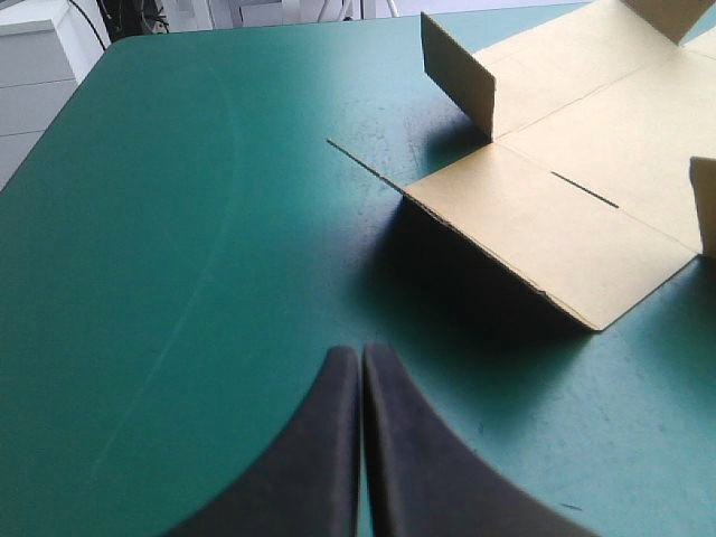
- Calculate the distance from the point at column 370, row 423 to the point at column 21, row 293.
Options: 217.5 cm | 36.6 cm | 120.1 cm | 66.3 cm
- 36.6 cm
- Pick the nearer of the point at column 370, row 423 and the point at column 21, row 293.
Options: the point at column 21, row 293 | the point at column 370, row 423
- the point at column 370, row 423
- What's the length of the vector from the point at column 484, row 329 to the point at column 506, row 229?
Options: 4.7 cm | 18.2 cm | 9.2 cm | 2.4 cm
- 9.2 cm
- Is the gap between the camera and the point at column 52, row 361 smaller than 10 cm?
Options: Yes | No
- No
- is the point at column 506, row 229 closer than 60 cm to the camera
Options: Yes | No
- Yes
- depth from camera for the point at column 484, row 329
Options: 33.0 cm | 16.3 cm
- 33.0 cm
- How much distance separates the camera from the point at column 168, row 313?
Options: 76.4 cm | 7.8 cm | 35.7 cm | 16.7 cm
- 35.7 cm
- Calculate the distance from the point at column 462, row 176 to the point at column 168, row 313.
Options: 24.4 cm | 36.9 cm | 55.6 cm
- 24.4 cm
